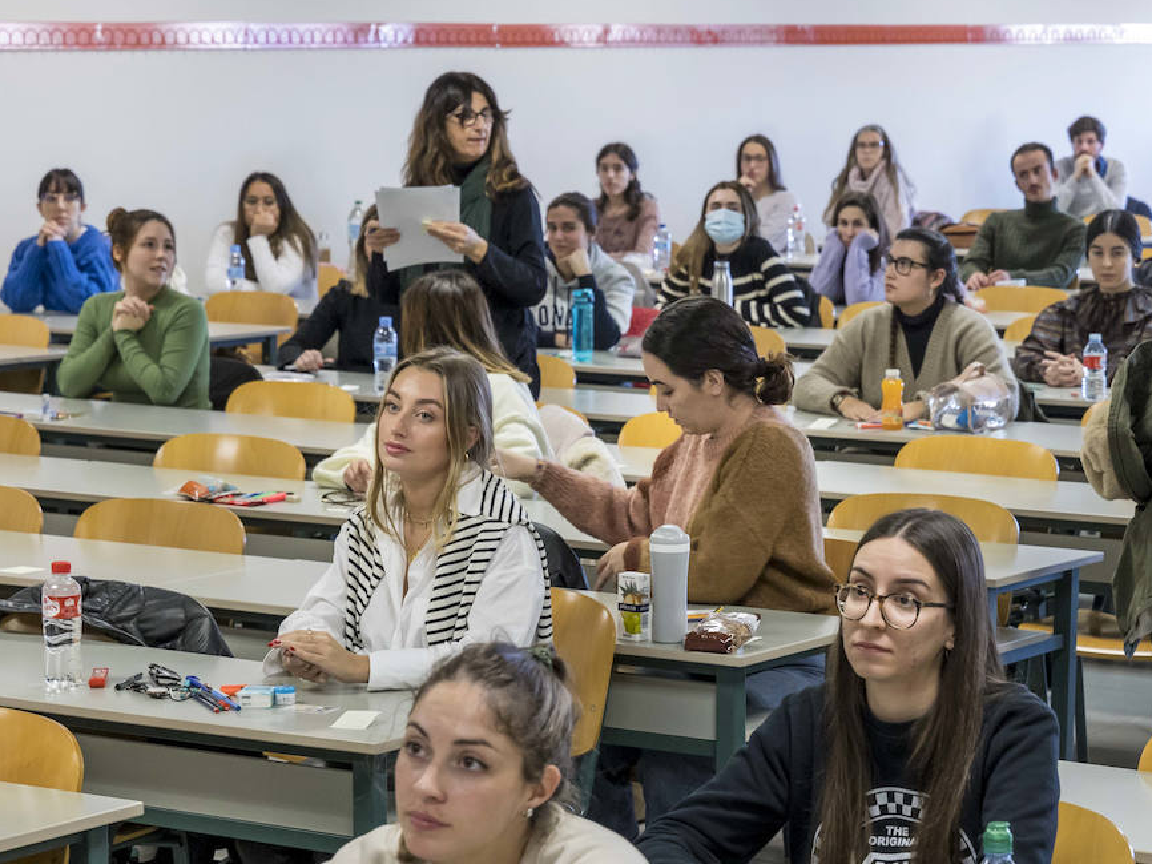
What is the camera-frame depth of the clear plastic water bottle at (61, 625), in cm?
386.3
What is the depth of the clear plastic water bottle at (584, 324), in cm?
811.7
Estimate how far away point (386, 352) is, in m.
7.000
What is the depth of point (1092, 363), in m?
6.938
